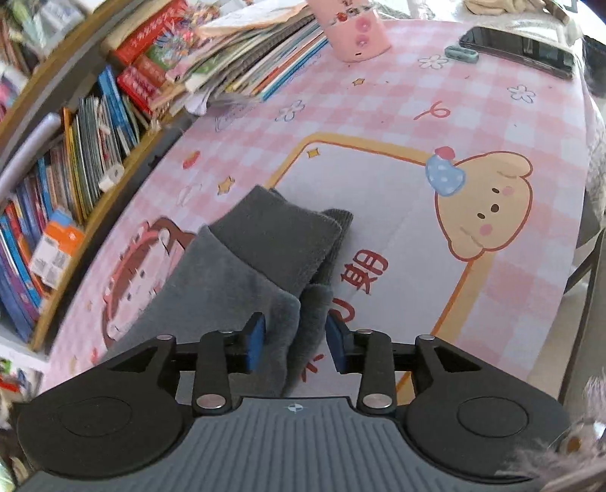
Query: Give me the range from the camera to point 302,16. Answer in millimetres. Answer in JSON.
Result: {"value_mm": 314}
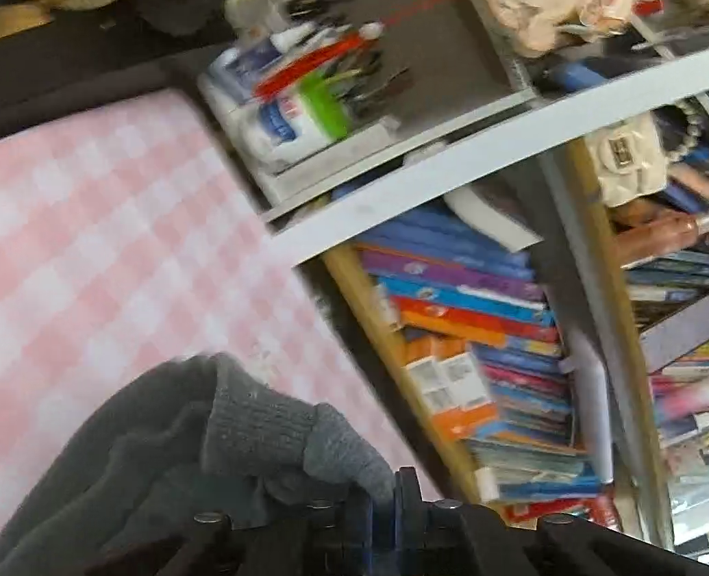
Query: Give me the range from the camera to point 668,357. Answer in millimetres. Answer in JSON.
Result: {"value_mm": 593}
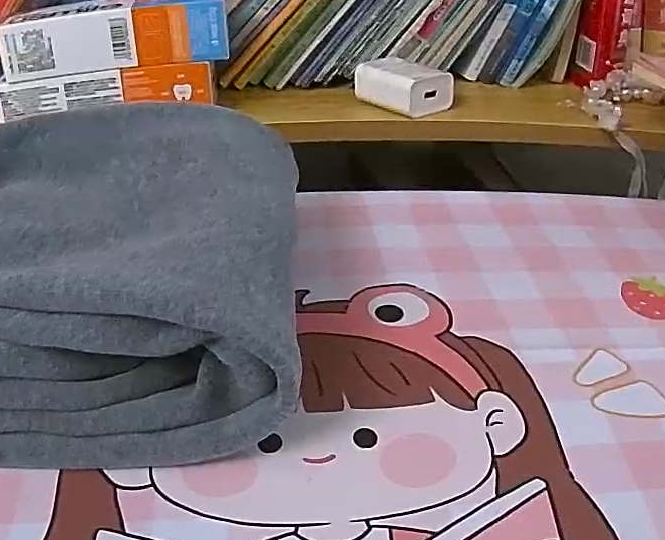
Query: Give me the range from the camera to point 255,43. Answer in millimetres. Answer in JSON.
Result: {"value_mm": 493}
